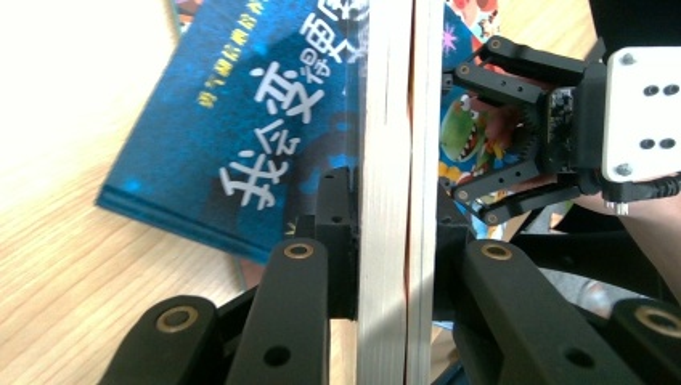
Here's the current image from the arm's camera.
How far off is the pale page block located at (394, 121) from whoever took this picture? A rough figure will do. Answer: 7cm
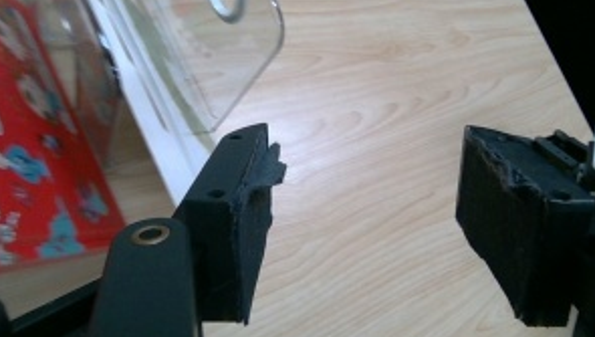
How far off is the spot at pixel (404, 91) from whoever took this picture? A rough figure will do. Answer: 45cm
